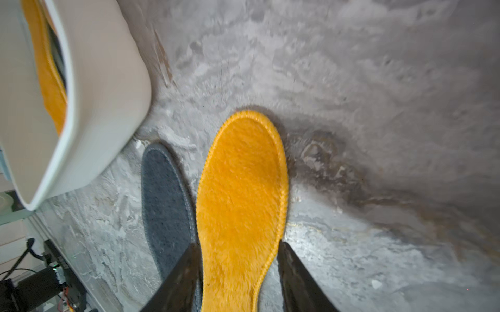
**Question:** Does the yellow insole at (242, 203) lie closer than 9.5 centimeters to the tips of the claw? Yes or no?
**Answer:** yes

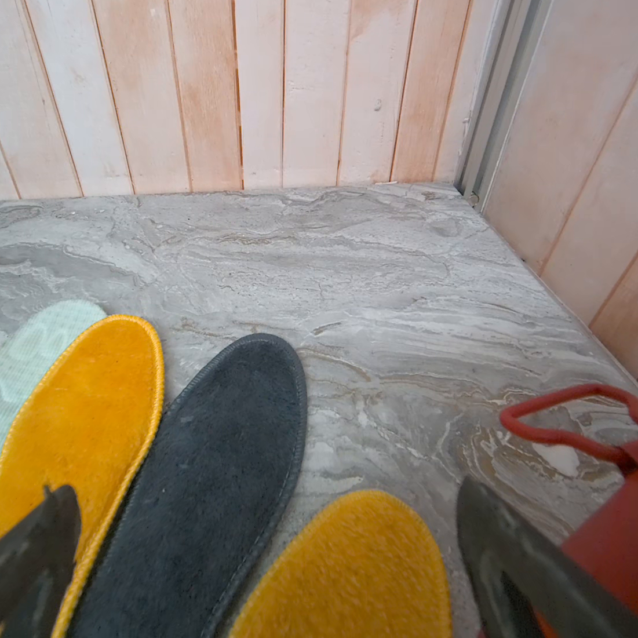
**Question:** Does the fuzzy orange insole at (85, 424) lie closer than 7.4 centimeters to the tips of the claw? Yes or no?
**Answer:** no

